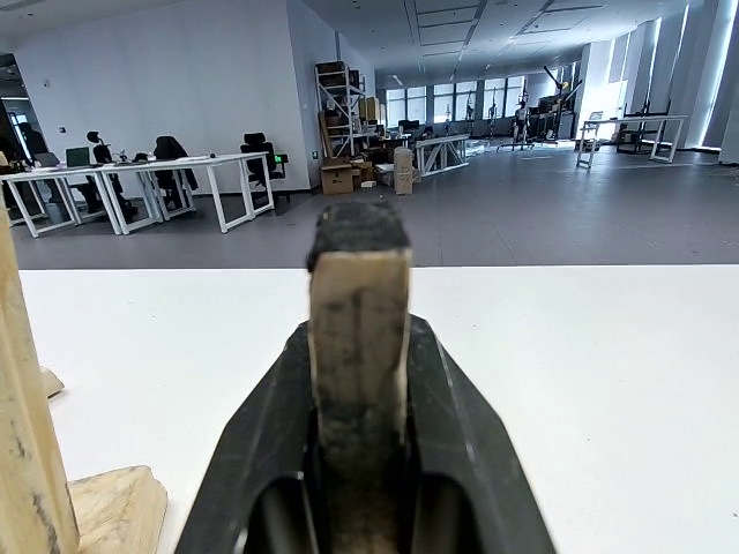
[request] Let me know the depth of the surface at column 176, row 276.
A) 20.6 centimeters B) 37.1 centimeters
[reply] B
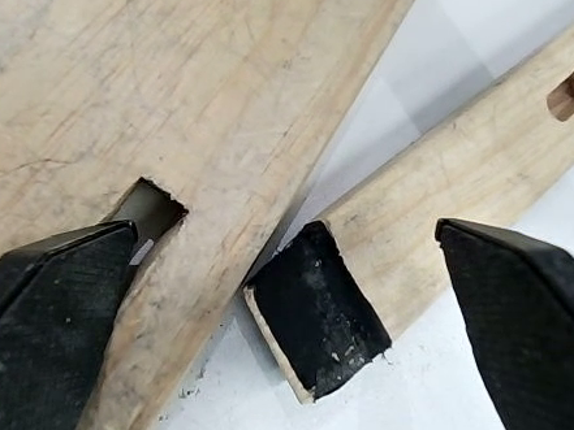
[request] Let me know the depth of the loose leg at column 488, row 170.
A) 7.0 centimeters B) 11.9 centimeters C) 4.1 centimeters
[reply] B
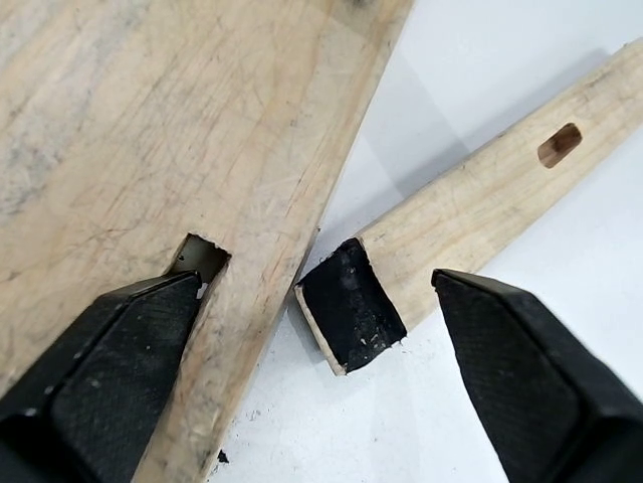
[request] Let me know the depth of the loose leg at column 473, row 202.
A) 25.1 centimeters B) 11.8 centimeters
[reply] B
